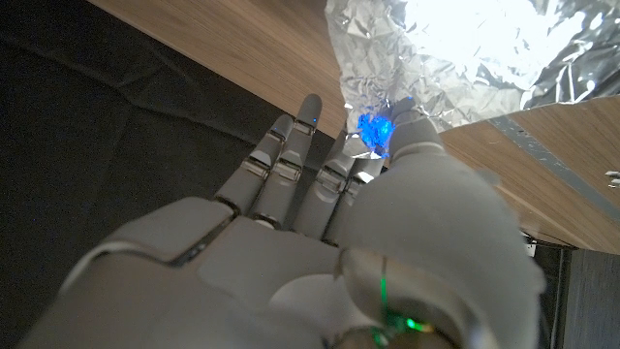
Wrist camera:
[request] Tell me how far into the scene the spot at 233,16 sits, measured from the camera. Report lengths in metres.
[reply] about 0.239m
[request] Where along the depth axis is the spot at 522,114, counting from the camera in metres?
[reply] about 0.221m
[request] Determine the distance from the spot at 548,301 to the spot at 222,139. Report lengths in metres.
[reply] about 1.000m
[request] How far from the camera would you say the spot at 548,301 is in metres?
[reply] about 0.653m
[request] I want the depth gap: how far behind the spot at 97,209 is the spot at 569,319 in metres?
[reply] about 0.311m
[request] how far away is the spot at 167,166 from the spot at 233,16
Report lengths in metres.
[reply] about 0.243m
